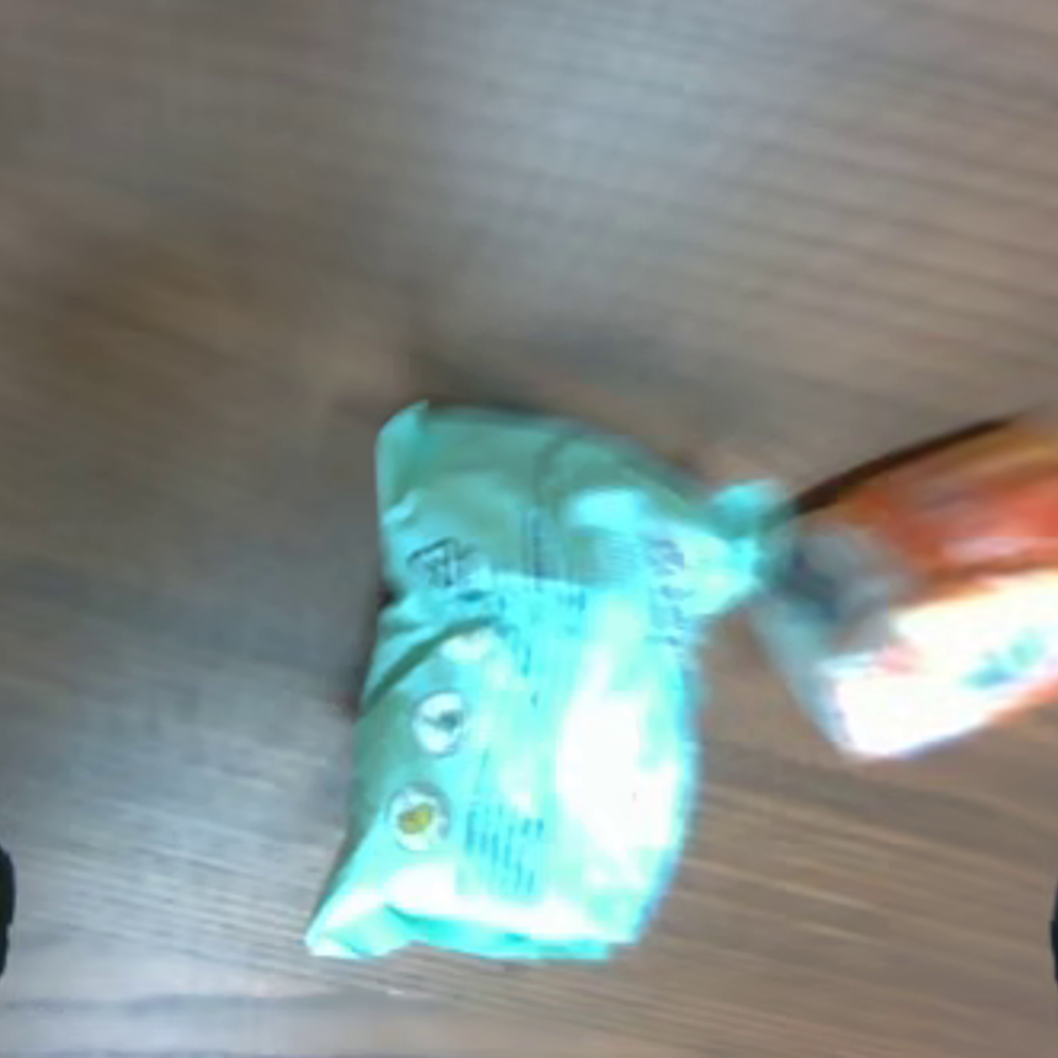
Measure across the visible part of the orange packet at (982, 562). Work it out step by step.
Real span: about 6.3 cm
Opposite edges: (931, 442), (1042, 704)
Apparent span = sqrt((1042 - 931)^2 + (704 - 442)^2) = 285 px
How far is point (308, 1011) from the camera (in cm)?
26.6
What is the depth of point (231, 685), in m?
0.236
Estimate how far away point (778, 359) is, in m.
0.226
